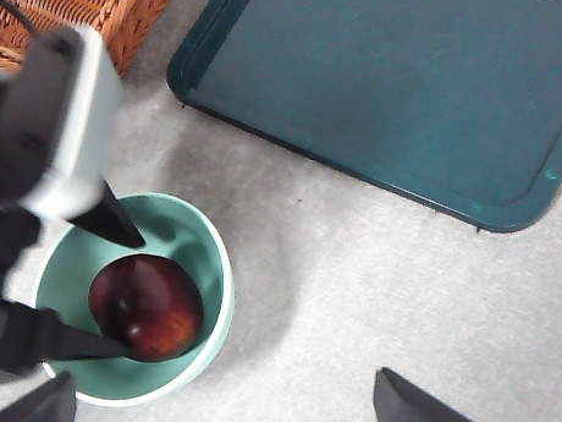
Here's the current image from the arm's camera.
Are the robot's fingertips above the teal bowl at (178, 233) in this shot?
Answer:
no
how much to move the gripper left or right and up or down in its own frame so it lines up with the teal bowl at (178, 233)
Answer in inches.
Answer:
left by 1.1 inches, down by 1.3 inches
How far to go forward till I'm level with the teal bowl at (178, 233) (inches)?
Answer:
7.9 inches
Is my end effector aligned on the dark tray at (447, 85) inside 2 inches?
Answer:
no
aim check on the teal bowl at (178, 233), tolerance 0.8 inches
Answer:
no
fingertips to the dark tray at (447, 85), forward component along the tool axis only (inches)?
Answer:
9.7 inches
